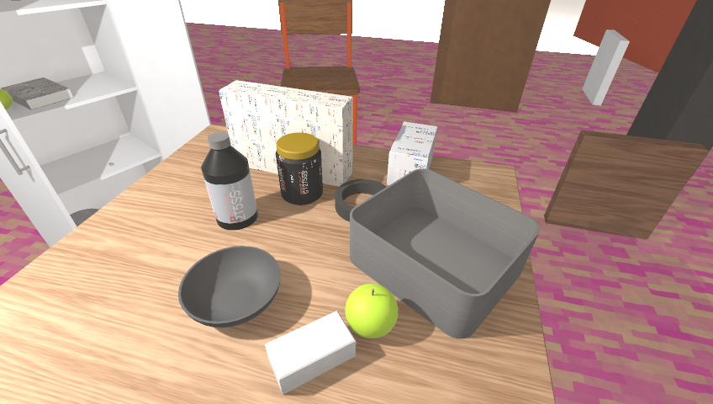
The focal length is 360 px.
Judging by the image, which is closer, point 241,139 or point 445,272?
point 445,272

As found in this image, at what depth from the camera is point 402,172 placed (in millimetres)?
672

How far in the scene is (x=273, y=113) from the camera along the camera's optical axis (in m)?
0.641

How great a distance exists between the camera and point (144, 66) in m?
1.431

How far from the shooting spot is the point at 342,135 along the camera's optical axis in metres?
0.624

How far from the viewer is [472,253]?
55.4cm

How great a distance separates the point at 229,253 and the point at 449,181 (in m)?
0.346

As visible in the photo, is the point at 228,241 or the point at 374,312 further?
the point at 228,241

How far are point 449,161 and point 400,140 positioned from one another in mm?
147

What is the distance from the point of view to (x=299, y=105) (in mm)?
615

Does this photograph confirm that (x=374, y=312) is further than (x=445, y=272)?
No

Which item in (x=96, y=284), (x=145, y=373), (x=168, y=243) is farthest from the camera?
(x=168, y=243)

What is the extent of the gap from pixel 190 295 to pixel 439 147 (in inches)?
84.90

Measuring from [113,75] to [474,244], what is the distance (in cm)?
172.2

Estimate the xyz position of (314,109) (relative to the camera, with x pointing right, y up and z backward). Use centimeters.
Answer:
(-7.0, 15.5, -61.1)

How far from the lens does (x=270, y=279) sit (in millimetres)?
492

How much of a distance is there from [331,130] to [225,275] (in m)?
0.290

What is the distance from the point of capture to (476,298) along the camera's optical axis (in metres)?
0.395

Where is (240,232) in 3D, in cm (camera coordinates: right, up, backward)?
(-18.8, -5.0, -58.8)

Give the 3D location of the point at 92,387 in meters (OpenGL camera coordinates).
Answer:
(-0.286, -0.200, -0.391)

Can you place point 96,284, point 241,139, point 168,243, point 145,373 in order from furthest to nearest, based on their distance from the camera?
point 241,139
point 168,243
point 96,284
point 145,373

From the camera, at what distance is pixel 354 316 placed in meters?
0.415

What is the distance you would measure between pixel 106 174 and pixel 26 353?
4.360ft
